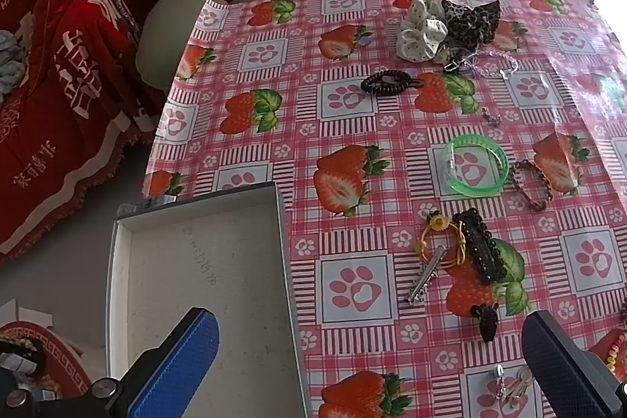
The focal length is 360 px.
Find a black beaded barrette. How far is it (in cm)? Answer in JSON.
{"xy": [385, 82], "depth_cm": 44.9}
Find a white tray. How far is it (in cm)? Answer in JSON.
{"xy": [211, 252], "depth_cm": 36.0}
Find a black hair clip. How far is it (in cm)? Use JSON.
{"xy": [479, 241], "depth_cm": 34.6}
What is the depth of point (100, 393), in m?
0.062
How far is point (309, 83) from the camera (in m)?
0.470
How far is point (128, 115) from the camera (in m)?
0.865
